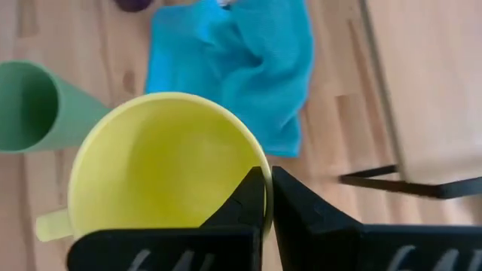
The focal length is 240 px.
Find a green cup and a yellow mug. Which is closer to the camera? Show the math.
Green cup: at (50, 113), depth: about 29.7 cm
Yellow mug: at (169, 153), depth: about 13.8 cm
Compare the depths: 13.8 < 29.7
Answer: yellow mug
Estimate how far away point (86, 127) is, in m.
0.270
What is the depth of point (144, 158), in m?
0.129
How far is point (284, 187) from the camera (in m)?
0.082
